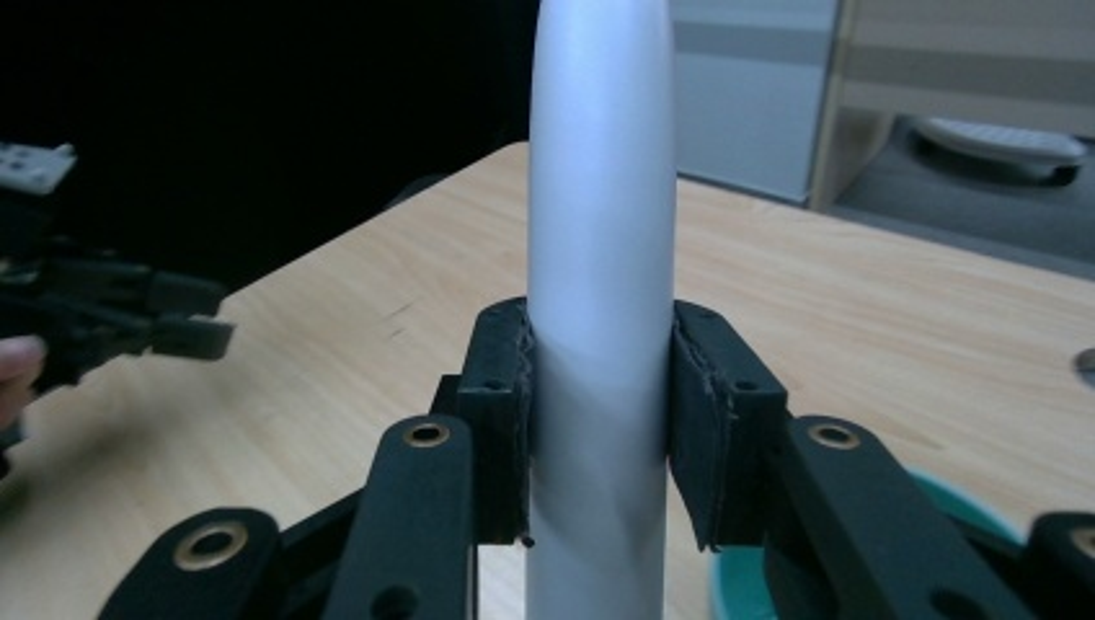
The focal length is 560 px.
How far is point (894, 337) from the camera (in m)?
0.34
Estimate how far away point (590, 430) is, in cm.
8.9
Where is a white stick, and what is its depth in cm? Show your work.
Pixel: (603, 174)
Edges: (529, 309), (669, 310)
Span in pixels = √((669 - 529)² + (310 - 309)²) = 140 px
Real span ≈ 2.3 cm
Distance = focal length · real span / span in pixels = 560 · 2.3 / 140 = 9.2 cm
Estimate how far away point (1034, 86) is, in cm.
105.8
